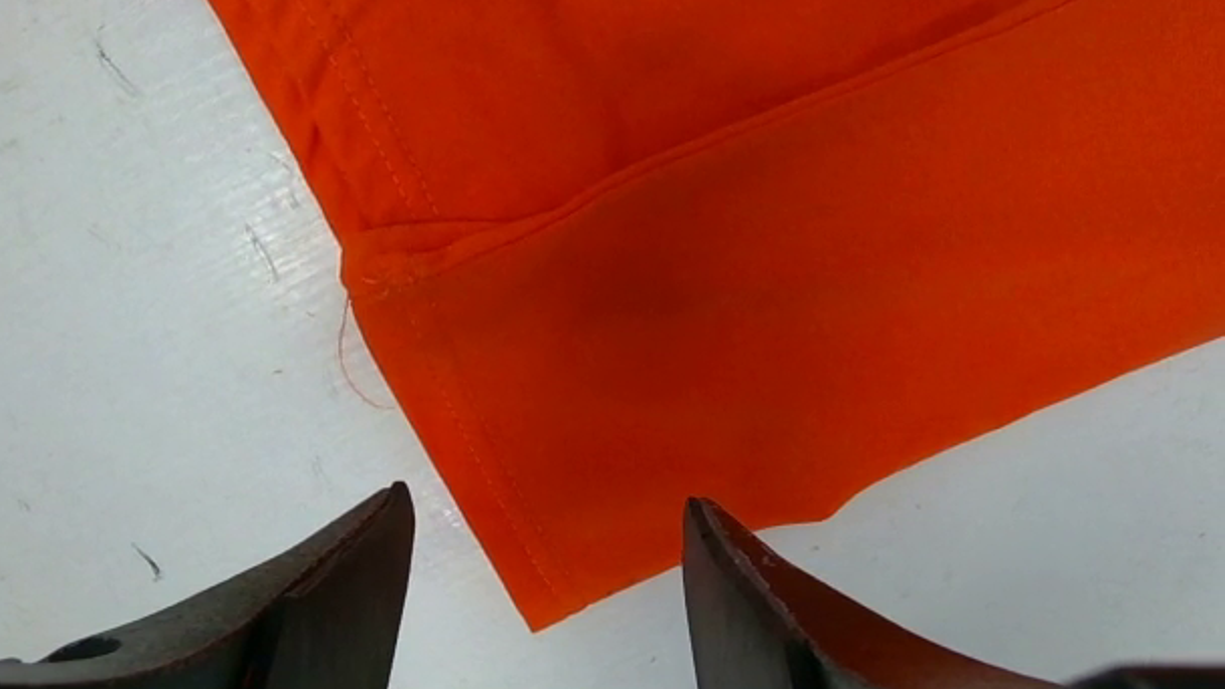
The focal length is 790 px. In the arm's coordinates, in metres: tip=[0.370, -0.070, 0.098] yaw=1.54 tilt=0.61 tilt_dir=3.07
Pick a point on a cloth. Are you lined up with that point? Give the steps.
Cloth: pixel (744, 220)
Going straight down, the gripper lands at: (549, 407)
Offset right in the picture ≈ 0.052 m
Offset up in the picture ≈ 0.053 m
Picture right, in the arm's axes = (cos(yaw), sin(yaw)) = (cos(1.54), sin(1.54)) = (0.031, 1.000)
Picture up, in the arm's axes = (-sin(yaw), cos(yaw)) = (-1.000, 0.031)
Move = offset right · picture right + offset up · picture up = 0.052 · (0.031, 1.000) + 0.053 · (-1.000, 0.031) = (-0.051, 0.054) m
Goal = tip + move = (0.370, -0.070) + (-0.051, 0.054) = (0.319, -0.016) m
Distance to move = √((-0.051)² + 0.054²) = 0.074 m
Lined up (within 0.02 m)? 0.074 ≥ 0.02, so no
